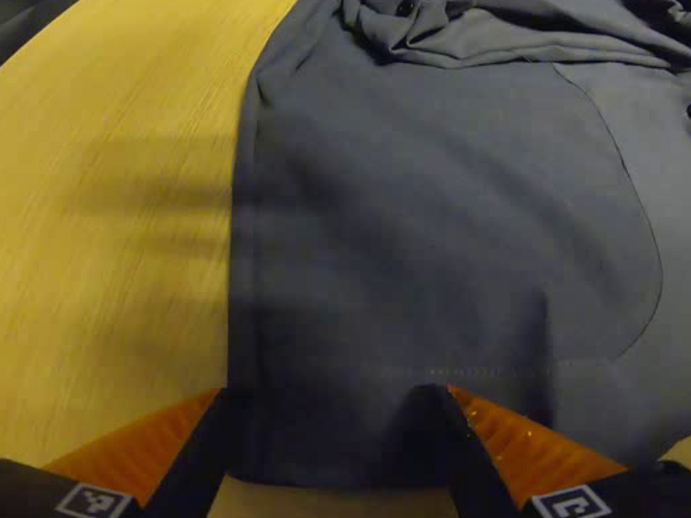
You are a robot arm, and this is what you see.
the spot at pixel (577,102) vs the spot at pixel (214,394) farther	spot at pixel (577,102)
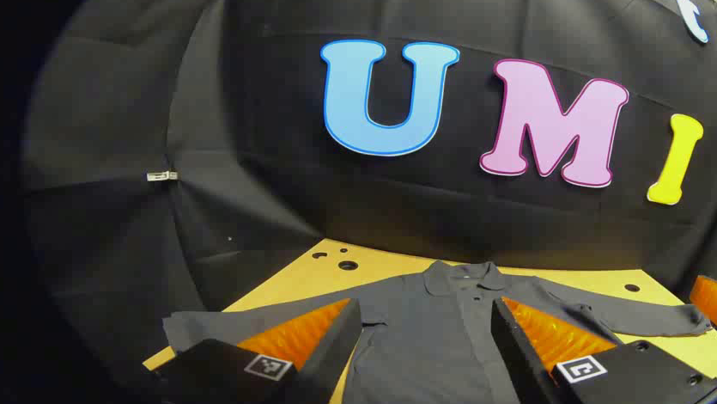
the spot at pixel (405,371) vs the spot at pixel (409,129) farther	spot at pixel (409,129)
